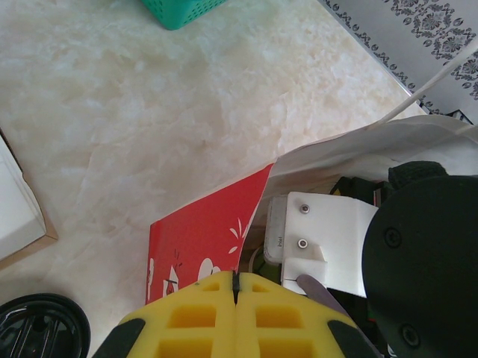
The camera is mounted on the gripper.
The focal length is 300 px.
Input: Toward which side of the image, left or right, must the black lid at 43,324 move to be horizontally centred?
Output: right
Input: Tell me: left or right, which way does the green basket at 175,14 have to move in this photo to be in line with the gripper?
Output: right
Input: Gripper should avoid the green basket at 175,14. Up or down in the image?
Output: down
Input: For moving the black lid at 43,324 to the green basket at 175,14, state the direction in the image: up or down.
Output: up
